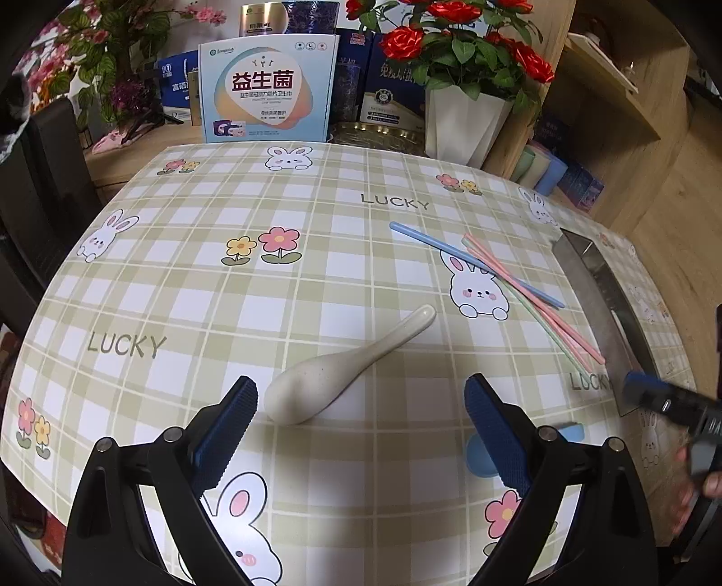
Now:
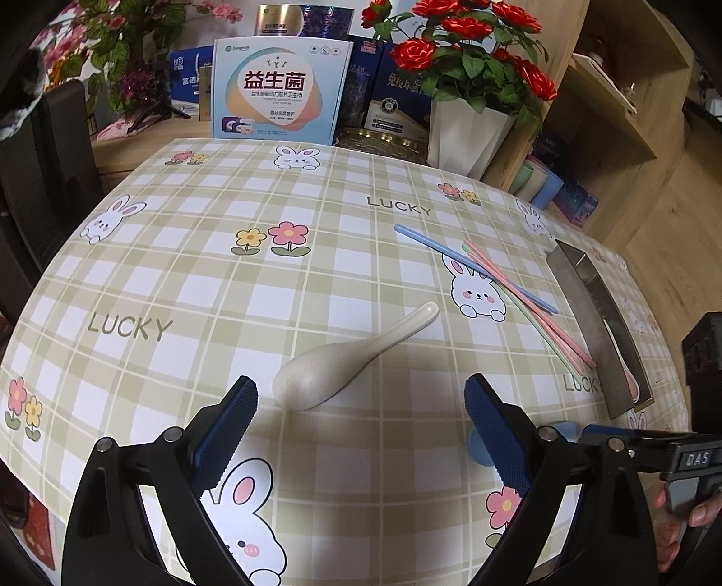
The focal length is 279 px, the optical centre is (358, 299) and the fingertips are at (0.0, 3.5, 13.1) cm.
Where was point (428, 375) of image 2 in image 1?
[425, 382]
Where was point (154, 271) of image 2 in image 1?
[147, 287]
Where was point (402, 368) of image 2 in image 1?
[398, 376]
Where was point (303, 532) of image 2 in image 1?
[298, 543]
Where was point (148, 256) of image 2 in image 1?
[141, 272]
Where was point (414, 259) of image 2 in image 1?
[410, 258]
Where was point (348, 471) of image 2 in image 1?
[342, 484]
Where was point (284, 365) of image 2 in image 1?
[275, 378]
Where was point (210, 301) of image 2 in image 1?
[202, 315]
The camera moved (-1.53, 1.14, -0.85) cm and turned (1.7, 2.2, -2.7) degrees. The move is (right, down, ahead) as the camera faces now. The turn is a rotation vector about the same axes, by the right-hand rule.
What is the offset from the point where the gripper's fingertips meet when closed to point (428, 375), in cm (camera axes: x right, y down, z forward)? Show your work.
Same point in image 1: (425, 382)
Lens distortion: small
Without the rotation = (425, 382) rotated by (-1.7, -2.2, 2.7) degrees = (410, 393)
Parallax in x = 410 - 428 = -18 px
Pixels from centre = 410 - 358 = 52 px
Depth = (focal length × move right - pixels from centre × move ahead) / parallax = (279 × (-1.53) - 52 × (-0.85)) / (-18) = (-426.87 - (-44.2)) / (-18) = -382.67 / (-18) = 21.3 cm
Right of the camera ≈ 5.6 cm
Down from the camera ≈ 6.1 cm
Offset = (right, down, depth) - fingertips = (5.6, 6.1, 21.3) - (0.0, 3.5, 13.1) = (5.6, 2.6, 8.2) cm
Between the fingers? no
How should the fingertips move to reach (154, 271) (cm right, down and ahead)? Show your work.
Same point in image 1: (147, 287)
Lens distortion: too large to triangulate
Depth by eye ≈ 20.8 cm
Right of the camera ≈ -19.2 cm
Down from the camera ≈ -2.7 cm
Offset = (right, down, depth) - fingertips = (-19.2, -2.7, 20.8) - (0.0, 3.5, 13.1) = (-19.2, -6.2, 7.7) cm
Between the fingers? no
